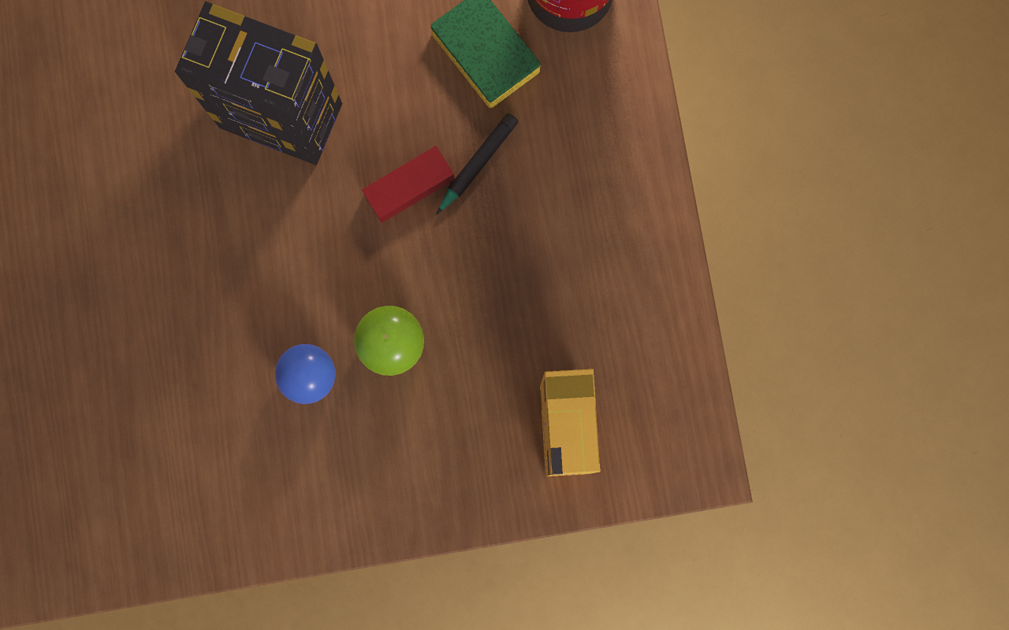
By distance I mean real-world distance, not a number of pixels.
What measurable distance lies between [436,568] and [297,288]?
821 millimetres

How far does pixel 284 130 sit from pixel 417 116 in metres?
0.166

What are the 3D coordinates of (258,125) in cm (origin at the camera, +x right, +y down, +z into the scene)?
(-22.8, -17.5, 125.2)

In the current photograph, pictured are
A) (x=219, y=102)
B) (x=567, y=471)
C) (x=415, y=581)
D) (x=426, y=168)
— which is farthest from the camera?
(x=415, y=581)

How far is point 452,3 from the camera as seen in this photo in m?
1.359

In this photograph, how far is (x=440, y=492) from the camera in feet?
4.254

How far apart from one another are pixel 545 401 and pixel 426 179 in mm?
269

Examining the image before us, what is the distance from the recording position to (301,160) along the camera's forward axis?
1338 millimetres

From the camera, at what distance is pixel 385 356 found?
4.121ft

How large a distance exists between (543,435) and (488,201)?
0.237 metres

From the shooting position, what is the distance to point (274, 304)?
4.331 feet

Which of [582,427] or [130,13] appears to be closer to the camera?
[582,427]

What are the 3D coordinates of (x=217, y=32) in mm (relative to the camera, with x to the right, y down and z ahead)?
(-247, -243, 1163)

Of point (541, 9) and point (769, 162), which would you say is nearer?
point (541, 9)

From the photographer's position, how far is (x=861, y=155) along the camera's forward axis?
2.109 meters

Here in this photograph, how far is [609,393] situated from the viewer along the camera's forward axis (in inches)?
51.52

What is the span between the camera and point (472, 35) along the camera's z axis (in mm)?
1327
